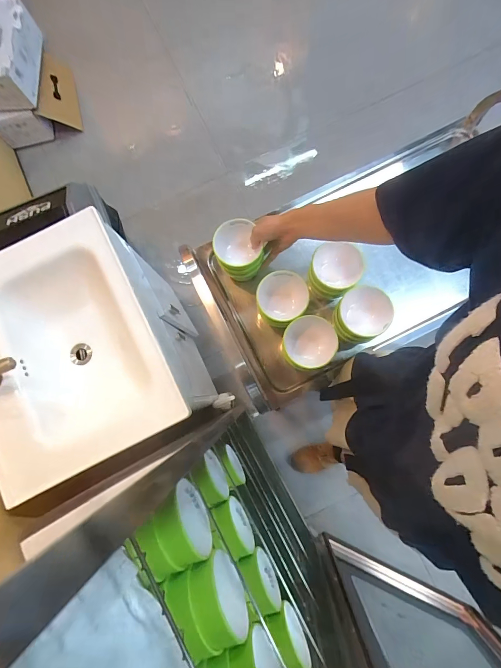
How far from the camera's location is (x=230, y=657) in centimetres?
44.7

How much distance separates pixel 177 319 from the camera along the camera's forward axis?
3.911ft

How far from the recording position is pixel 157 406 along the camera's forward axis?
0.82 m

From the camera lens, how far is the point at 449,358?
0.33 meters

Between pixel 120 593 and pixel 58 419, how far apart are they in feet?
2.02

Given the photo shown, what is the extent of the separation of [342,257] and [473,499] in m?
0.56

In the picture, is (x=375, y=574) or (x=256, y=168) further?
(x=256, y=168)

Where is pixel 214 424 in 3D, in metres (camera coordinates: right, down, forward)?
(-0.138, 0.347, 1.302)

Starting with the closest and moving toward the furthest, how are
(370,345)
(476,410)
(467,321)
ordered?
(476,410), (467,321), (370,345)

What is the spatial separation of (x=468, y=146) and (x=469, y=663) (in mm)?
1941

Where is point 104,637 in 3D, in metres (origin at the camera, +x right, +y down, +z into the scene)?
(-0.136, 0.284, 0.320)

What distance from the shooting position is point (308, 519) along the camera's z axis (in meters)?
1.47

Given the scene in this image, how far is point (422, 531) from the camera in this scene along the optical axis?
0.51m

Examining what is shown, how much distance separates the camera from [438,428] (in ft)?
1.18

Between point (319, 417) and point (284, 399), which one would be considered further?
point (319, 417)

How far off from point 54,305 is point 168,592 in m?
0.78

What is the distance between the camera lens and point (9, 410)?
0.82 metres

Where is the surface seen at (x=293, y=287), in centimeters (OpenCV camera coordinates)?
(9.8, -10.5, 76.9)

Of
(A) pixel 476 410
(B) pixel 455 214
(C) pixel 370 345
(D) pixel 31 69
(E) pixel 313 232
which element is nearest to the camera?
(A) pixel 476 410

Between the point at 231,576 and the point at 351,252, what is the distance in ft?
2.09

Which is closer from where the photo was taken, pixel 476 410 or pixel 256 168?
pixel 476 410

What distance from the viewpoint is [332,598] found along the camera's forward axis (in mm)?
1027

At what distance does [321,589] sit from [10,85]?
84.92 inches
